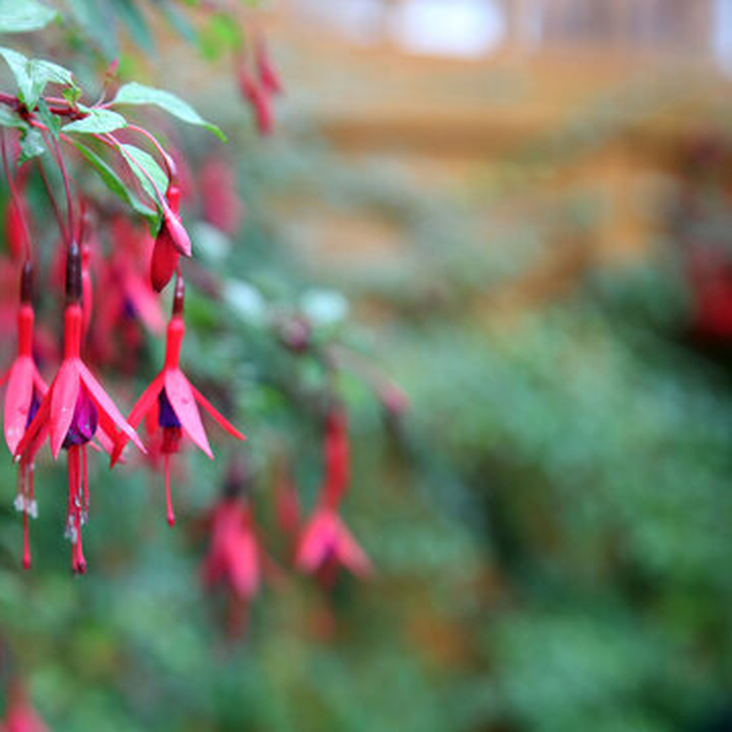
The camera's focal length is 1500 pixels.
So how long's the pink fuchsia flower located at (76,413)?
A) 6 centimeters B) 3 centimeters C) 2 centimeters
A) 6 centimeters
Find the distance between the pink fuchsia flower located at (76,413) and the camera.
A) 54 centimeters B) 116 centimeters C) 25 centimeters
C) 25 centimeters
